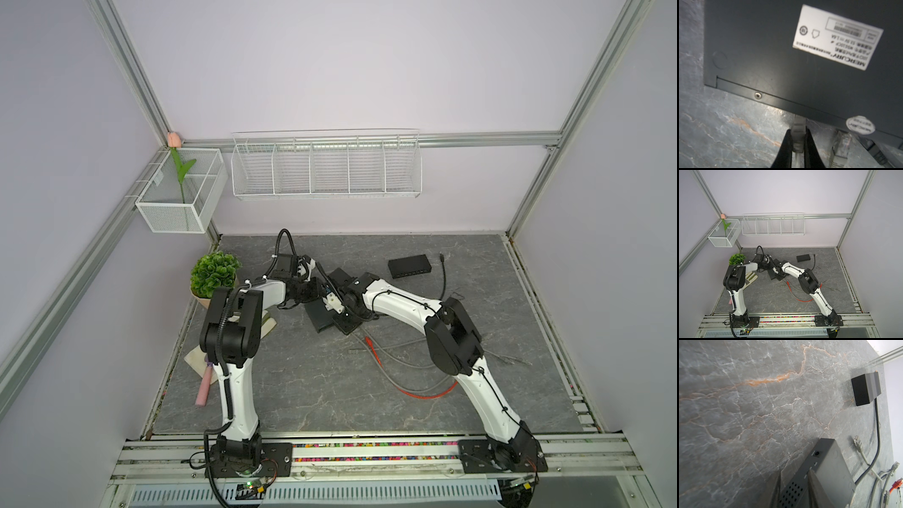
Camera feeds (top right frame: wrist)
[request] I need to know which of the grey plug at pixel (797, 131) and point (865, 86) is farther from the camera. Tell me briefly.
[reply] The grey plug at pixel (797, 131).
[request] Depth reading at the switch at pixel (777, 50)? No need to be exact. Tell me briefly.
[reply] Maybe 6 centimeters.
[request] Work out how far point (775, 74) is from the camera's viewpoint. No need to be exact. Tell me briefly.
[reply] 6 centimeters from the camera.
[request] How far into the scene is point (853, 82), counting from the camera? No need to be exact. Tell me briefly.
[reply] The camera is 6 centimeters from point (853, 82).
[request] Depth check: is point (804, 62) in front of point (743, 118) from the camera's point of view? True or false?
[reply] True
